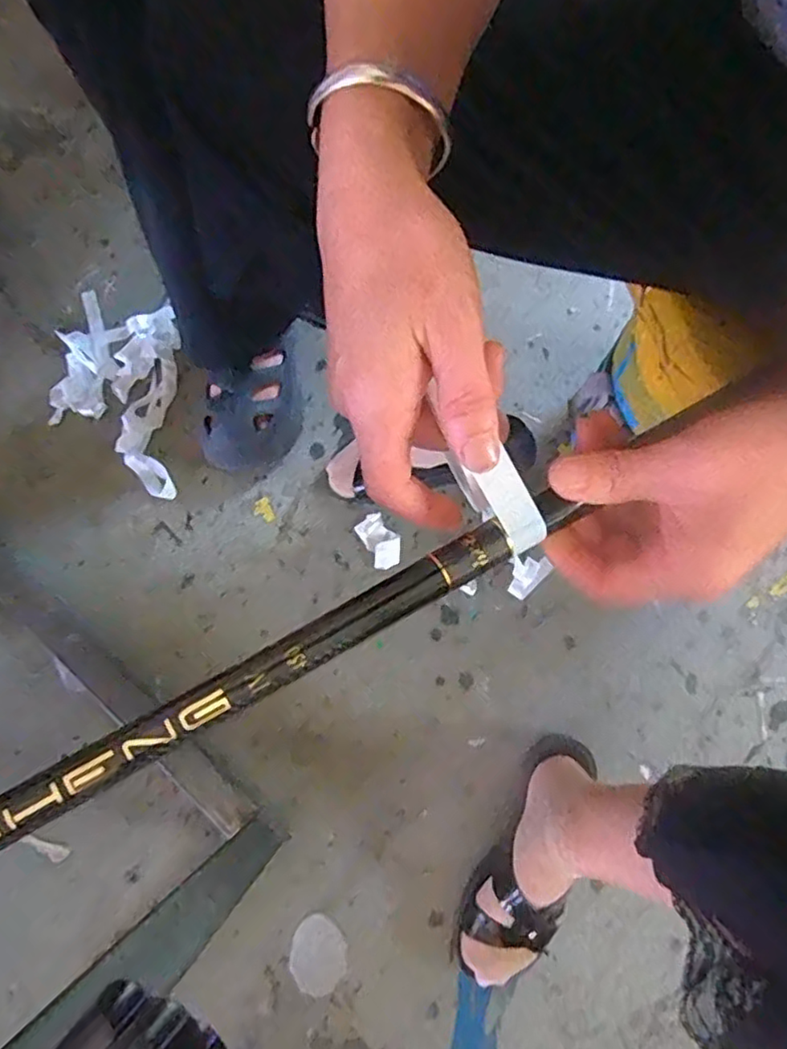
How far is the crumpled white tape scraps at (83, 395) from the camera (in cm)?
79.1
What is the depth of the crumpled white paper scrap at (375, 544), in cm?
74.1
